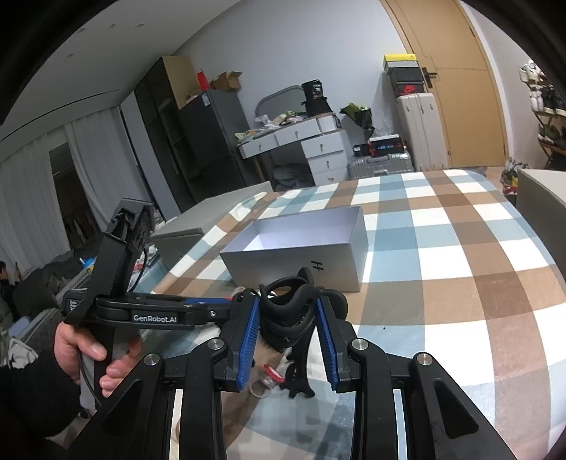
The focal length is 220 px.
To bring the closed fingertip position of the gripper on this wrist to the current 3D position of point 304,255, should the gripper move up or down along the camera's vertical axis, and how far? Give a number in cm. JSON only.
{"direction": "up", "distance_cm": 2.6}

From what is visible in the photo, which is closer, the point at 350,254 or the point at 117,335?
the point at 117,335

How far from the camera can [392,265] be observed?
0.248m

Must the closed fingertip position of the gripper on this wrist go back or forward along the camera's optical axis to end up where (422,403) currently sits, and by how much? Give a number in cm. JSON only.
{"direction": "back", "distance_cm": 8.4}

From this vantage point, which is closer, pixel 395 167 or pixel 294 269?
pixel 294 269

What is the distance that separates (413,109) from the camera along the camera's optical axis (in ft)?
3.751

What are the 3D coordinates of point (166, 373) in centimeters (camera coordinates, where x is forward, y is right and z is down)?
(6.1, -4.5, 4.7)

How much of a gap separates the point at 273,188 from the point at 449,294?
7.013 feet

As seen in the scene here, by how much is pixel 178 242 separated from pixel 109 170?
3101mm

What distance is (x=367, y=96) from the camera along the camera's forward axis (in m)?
1.600

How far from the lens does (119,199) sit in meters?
2.519

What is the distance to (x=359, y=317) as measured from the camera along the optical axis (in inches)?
7.96

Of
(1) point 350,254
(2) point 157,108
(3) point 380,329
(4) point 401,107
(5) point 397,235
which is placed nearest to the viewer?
(3) point 380,329

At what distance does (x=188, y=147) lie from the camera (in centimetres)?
220.8

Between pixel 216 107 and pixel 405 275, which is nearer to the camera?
pixel 405 275

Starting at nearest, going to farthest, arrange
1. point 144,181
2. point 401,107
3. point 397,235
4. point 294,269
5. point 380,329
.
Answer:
point 380,329 → point 294,269 → point 397,235 → point 401,107 → point 144,181

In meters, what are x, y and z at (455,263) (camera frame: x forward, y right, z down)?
(0.204, 0.198, 0.021)

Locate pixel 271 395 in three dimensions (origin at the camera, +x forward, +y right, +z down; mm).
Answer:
(155, -15, 129)

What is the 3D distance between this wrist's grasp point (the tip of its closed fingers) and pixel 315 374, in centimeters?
8.3

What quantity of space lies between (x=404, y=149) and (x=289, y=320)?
1512 mm

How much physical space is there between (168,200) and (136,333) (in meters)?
3.151

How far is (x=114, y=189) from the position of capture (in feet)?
7.970

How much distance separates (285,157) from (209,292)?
2.155 m

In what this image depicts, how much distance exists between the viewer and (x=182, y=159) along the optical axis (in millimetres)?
2332

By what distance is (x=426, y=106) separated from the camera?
42.92 inches

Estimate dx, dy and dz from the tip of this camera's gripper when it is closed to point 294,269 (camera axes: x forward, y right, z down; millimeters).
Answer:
(128, 5, -8)

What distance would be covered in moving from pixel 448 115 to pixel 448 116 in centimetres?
1.2
